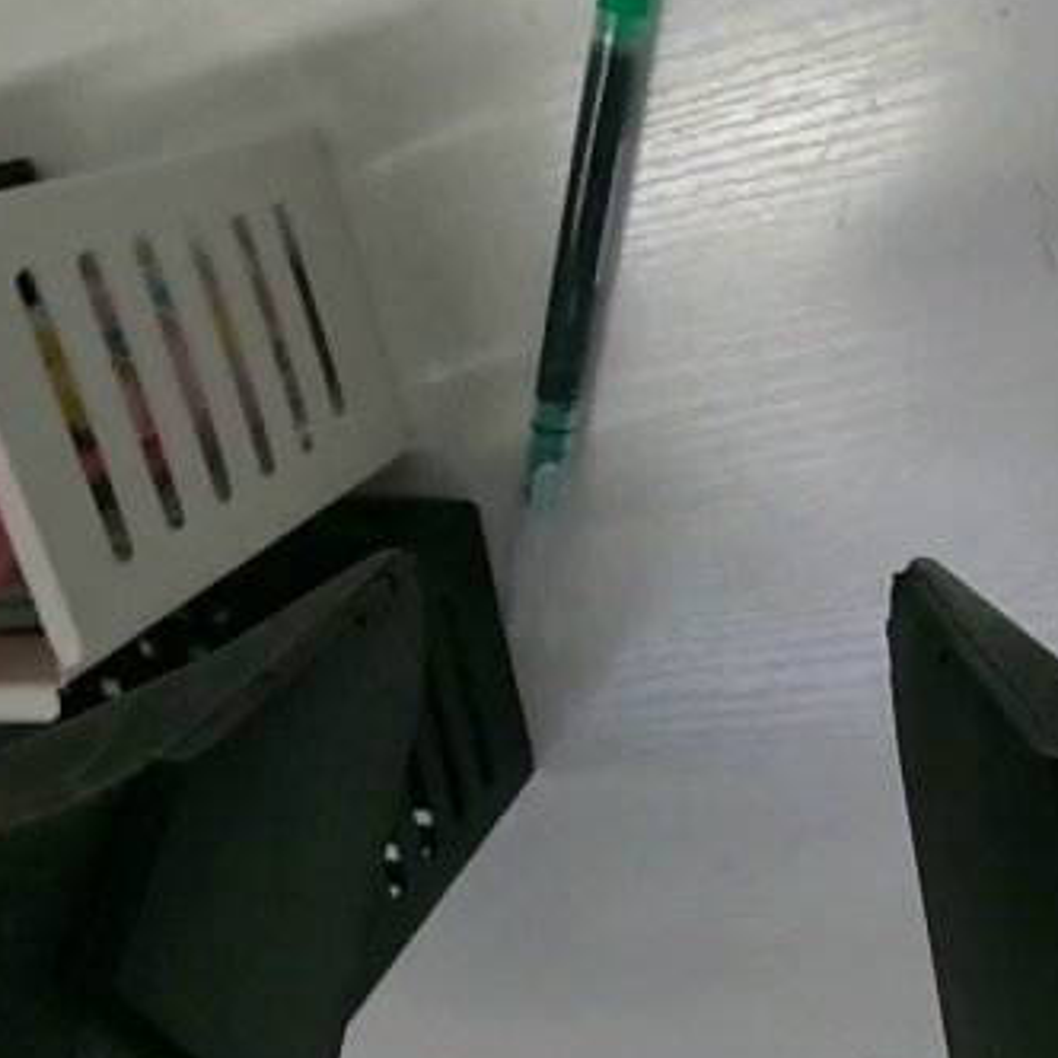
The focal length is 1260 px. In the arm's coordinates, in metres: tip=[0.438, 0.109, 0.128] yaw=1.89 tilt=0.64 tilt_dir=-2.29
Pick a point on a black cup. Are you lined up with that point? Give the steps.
Black cup: at (454, 642)
Going straight down, the gripper lands at: (871, 353)
Offset right in the picture ≈ -0.086 m
Offset up in the picture ≈ -0.069 m
Picture right, in the arm's axes = (cos(yaw), sin(yaw)) = (cos(1.89), sin(1.89)) = (-0.314, 0.949)
Picture up, in the arm's axes = (-sin(yaw), cos(yaw)) = (-0.949, -0.314)
Move = offset right · picture right + offset up · picture up = -0.086 · (-0.314, 0.949) + (-0.069) · (-0.949, -0.314) = (0.092, -0.060) m
Target = tip + move = (0.438, 0.109) + (0.092, -0.060) = (0.530, 0.049) m
Distance to move = √(0.092² + (-0.060)²) = 0.110 m
Lined up (within 0.02 m)? 0.110 ≥ 0.02, so no
